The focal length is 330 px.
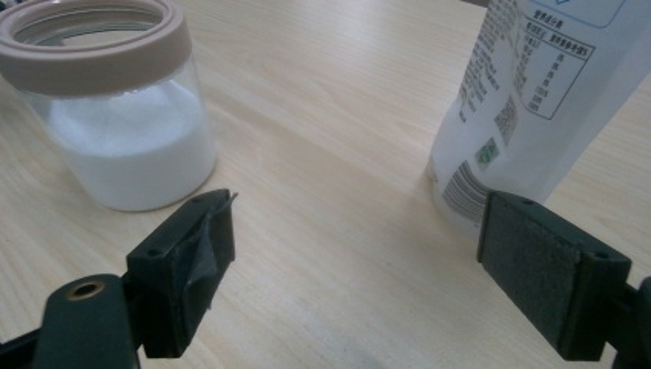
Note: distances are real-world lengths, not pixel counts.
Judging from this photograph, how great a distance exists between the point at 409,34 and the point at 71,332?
0.41m

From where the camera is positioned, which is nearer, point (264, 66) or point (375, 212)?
point (375, 212)

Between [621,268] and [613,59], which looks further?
[613,59]

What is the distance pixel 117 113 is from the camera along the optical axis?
0.483ft

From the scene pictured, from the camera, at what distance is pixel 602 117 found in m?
0.11

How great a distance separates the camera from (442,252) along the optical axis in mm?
183

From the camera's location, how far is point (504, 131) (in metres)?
0.14

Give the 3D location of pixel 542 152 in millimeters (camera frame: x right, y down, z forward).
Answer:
(84, -12, 127)

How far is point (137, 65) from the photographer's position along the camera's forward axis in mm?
136

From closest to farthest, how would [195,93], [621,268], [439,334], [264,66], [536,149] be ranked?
[621,268] → [536,149] → [439,334] → [195,93] → [264,66]

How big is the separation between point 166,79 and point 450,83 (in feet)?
0.84

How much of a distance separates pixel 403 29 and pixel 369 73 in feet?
0.39

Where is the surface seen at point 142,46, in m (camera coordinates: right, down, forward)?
(-0.075, -0.056, 0.135)

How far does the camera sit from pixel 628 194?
8.75 inches

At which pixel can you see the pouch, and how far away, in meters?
[536,99], 0.118 meters

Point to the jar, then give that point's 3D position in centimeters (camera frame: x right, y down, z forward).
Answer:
(115,108), at (-9.2, -3.3, 14.5)

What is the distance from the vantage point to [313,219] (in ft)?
0.64

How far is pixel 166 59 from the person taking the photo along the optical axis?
0.14 metres

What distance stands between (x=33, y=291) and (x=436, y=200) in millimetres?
214
